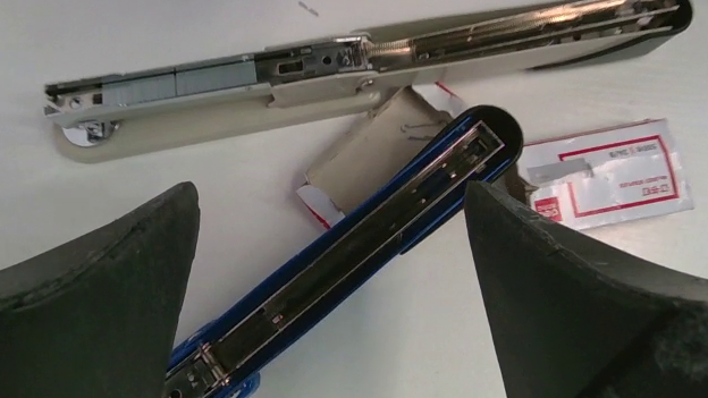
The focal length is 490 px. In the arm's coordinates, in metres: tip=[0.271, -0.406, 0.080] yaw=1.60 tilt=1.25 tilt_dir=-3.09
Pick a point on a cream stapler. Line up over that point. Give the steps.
Cream stapler: at (132, 113)
Spot straight below the gripper: (339, 217)
Gap right in the picture ≈ -0.089 m
Gap up in the picture ≈ 0.048 m
Picture right, in the arm's axes = (cos(yaw), sin(yaw)) = (cos(1.60), sin(1.60)) = (-0.029, 1.000)
Picture up, in the arm's axes = (-sin(yaw), cos(yaw)) = (-1.000, -0.029)
Move = gap right × picture right + gap up × picture up = -0.089 × (-0.029, 1.000) + 0.048 × (-1.000, -0.029) = (-0.045, -0.090) m
New position = tip + move = (0.271, -0.406) + (-0.045, -0.090) = (0.226, -0.496) m
Distance to move = √((-0.045)² + (-0.090)²) = 0.101 m
Lined up before the move (within 0.02 m)? 0.101 ≥ 0.02, so no
